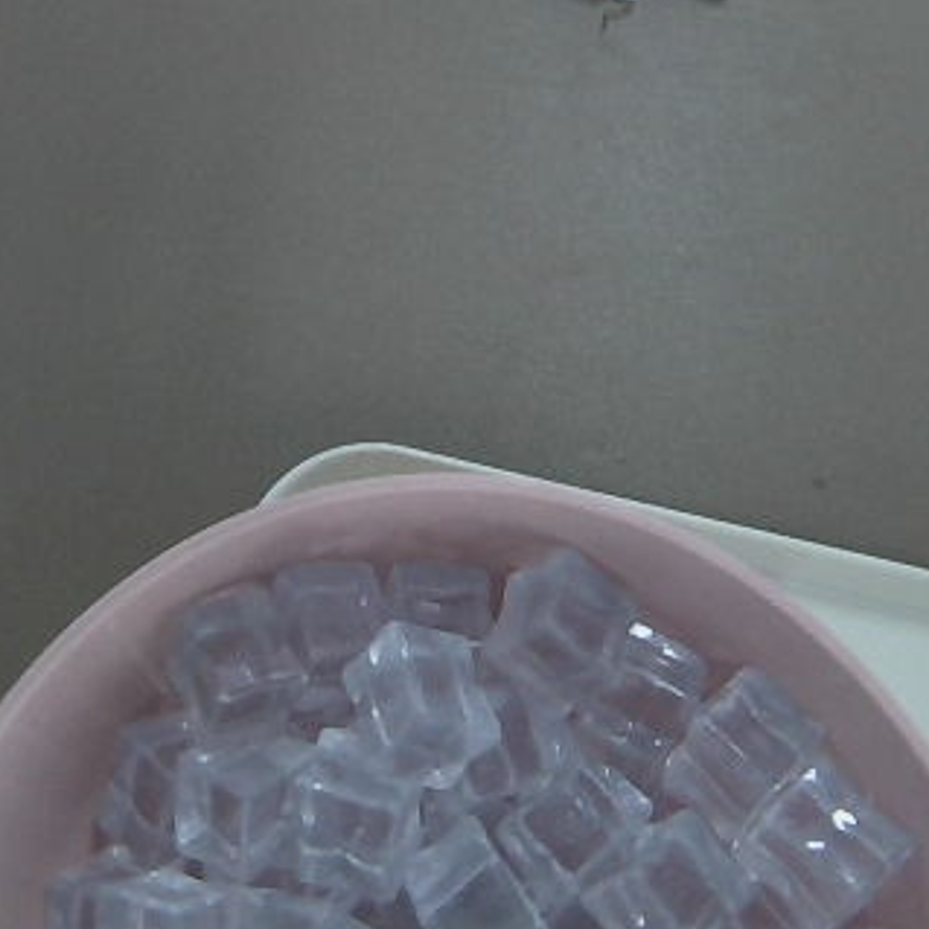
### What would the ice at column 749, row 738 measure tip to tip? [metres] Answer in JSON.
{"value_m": 0.029}

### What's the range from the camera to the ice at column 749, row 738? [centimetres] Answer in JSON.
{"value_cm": 26.8}

